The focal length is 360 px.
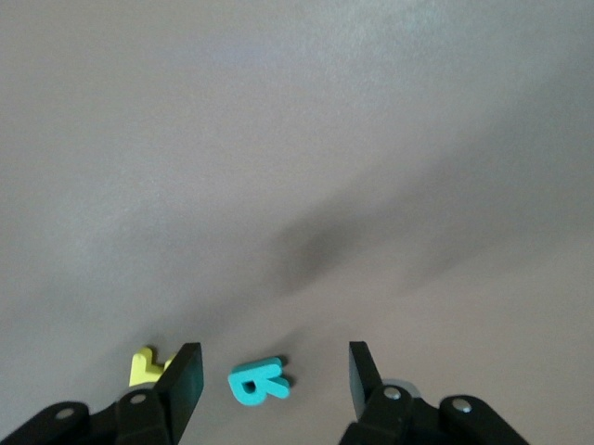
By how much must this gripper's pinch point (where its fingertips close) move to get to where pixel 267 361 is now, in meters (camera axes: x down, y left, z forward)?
(0.026, 0.009, 0.061)

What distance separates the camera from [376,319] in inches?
8.64

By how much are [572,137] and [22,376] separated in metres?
0.364

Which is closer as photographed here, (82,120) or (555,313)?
(82,120)

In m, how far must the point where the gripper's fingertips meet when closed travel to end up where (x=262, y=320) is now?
0.059

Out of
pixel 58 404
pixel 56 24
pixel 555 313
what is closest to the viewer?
pixel 58 404

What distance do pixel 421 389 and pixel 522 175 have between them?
145mm

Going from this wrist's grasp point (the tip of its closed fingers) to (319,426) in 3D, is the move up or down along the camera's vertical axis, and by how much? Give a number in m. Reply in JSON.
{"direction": "down", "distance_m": 0.075}

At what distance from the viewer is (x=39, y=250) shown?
0.702 feet

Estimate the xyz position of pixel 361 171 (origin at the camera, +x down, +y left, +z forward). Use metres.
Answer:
(-0.029, -0.035, 0.200)

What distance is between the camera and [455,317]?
0.716 feet

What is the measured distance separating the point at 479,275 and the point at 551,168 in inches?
2.82

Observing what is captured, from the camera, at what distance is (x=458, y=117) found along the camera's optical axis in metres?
0.192

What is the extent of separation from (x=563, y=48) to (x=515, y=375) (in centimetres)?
19.2

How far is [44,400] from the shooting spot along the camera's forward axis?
9.36 inches

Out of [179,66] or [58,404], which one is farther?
[179,66]

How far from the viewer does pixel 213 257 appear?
21.3 centimetres

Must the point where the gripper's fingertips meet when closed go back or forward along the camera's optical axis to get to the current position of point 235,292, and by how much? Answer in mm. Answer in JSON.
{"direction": "forward", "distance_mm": 54}

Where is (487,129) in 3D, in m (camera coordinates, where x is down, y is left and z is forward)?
(-0.051, -0.102, 0.193)

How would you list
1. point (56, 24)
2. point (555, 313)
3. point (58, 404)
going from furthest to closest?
1. point (555, 313)
2. point (56, 24)
3. point (58, 404)

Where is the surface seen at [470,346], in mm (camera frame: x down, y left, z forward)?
(76, -107, 222)

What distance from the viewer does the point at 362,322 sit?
0.722 ft

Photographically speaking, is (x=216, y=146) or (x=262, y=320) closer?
(x=216, y=146)

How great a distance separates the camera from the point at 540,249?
8.17 inches

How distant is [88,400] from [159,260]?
113 mm

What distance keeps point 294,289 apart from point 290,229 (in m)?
0.037

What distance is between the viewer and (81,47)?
0.188 metres
